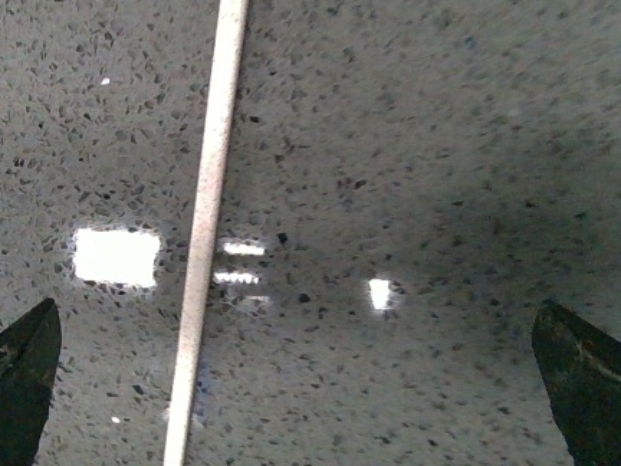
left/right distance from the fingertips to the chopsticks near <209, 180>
left 1.6 centimetres
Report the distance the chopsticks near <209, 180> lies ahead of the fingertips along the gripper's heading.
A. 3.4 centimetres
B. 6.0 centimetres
B
